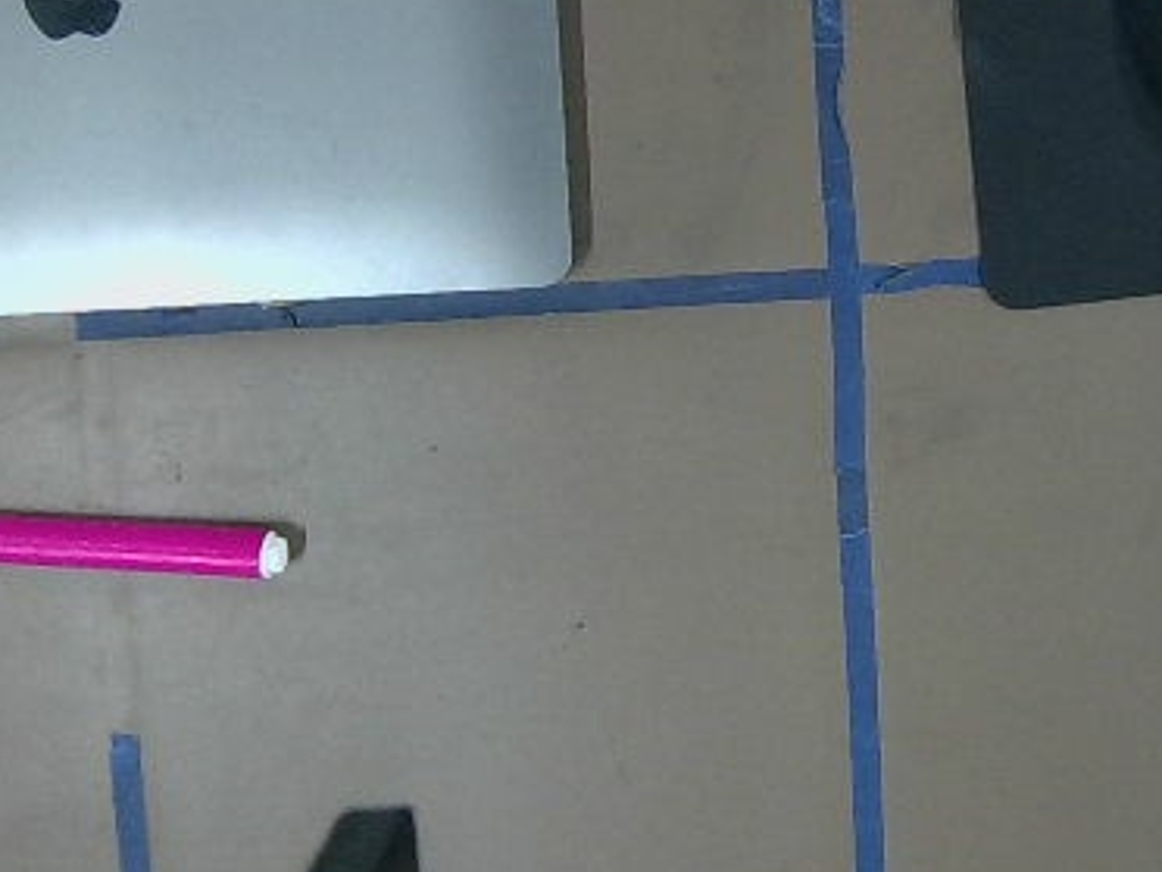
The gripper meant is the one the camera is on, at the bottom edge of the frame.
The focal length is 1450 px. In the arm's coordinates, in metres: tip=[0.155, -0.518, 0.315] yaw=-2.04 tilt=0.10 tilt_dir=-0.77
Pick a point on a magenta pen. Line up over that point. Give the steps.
Magenta pen: pixel (242, 551)
Where the gripper would land: (762, 480)
Gap right in the picture: about -0.166 m
Gap up in the picture: about -0.018 m
Picture right, in the arm's axes = (cos(yaw), sin(yaw)) = (cos(-2.04), sin(-2.04)) = (-0.452, -0.892)
Picture up, in the arm's axes = (-sin(yaw), cos(yaw)) = (0.892, -0.452)
Move = gap right * picture right + gap up * picture up = -0.166 * (-0.452, -0.892) + (-0.018) * (0.892, -0.452) = (0.059, 0.156) m
Goal = tip + move = (0.155, -0.518) + (0.059, 0.156) = (0.214, -0.362) m
Length of the move = sqrt(0.059^2 + 0.156^2) = 0.167 m
Lined up before the move (within 0.02 m)? 0.167 >= 0.02, so no
